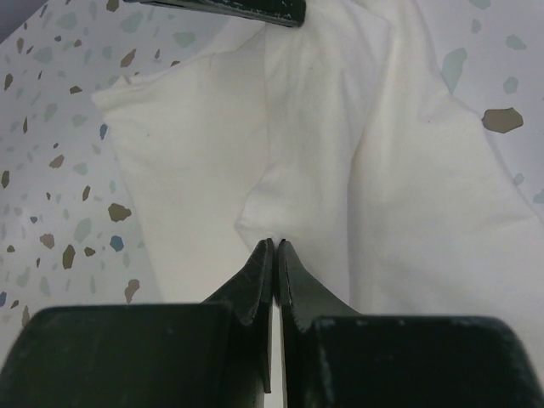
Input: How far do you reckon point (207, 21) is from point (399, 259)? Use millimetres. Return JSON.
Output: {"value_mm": 234}
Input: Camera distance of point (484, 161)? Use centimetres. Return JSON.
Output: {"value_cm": 17.7}
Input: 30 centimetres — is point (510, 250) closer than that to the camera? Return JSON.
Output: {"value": true}
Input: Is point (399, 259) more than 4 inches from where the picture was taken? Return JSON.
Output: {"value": true}
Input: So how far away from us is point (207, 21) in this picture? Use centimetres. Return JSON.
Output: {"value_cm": 26.8}
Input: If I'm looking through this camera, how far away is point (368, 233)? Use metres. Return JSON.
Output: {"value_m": 0.195}
